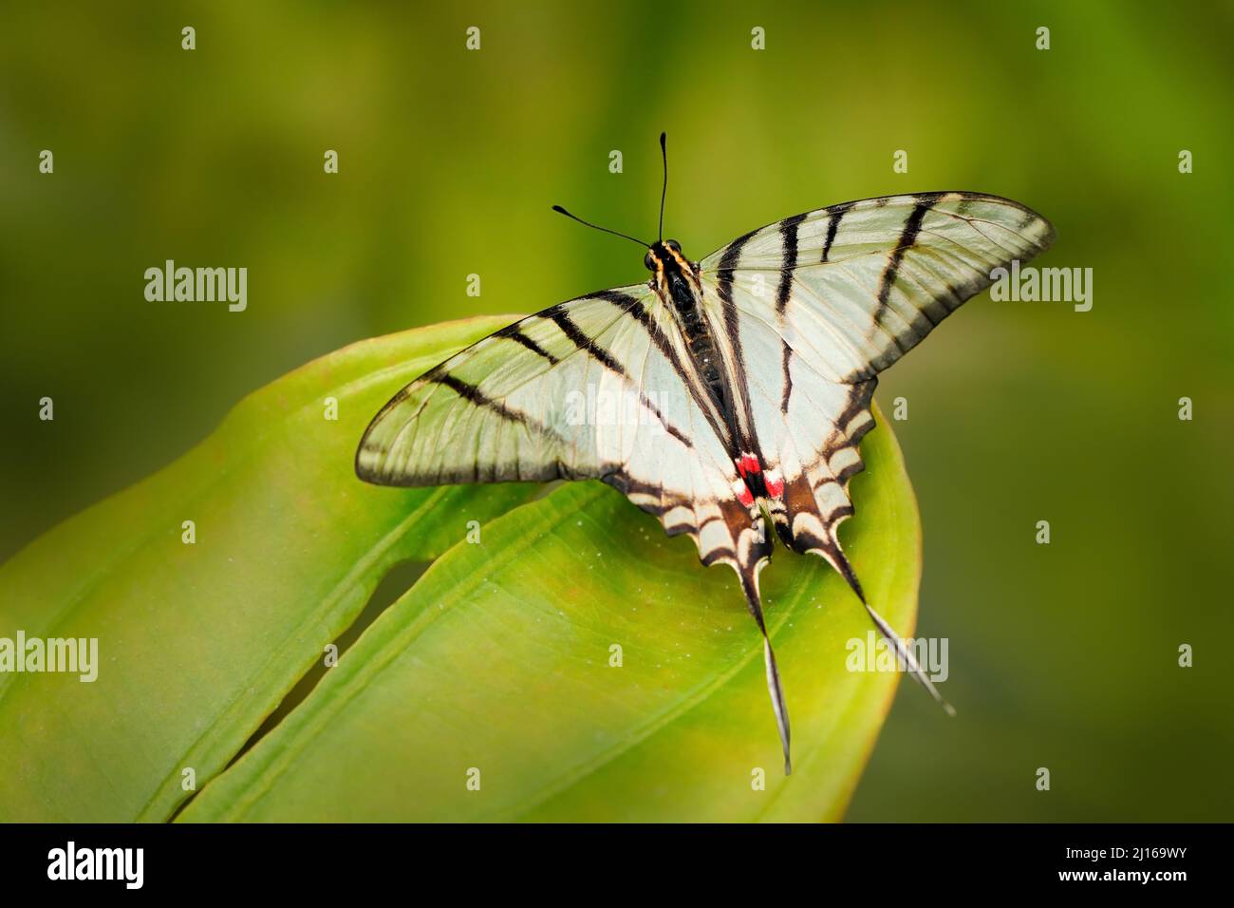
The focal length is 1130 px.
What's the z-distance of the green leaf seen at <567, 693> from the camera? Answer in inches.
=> It's 4.2 inches away.
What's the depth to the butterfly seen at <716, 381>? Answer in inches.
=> I'd estimate 4.9 inches.
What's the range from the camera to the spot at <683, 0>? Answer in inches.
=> 6.4 inches from the camera.
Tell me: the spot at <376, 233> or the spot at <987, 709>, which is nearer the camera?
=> Looks like the spot at <987, 709>.
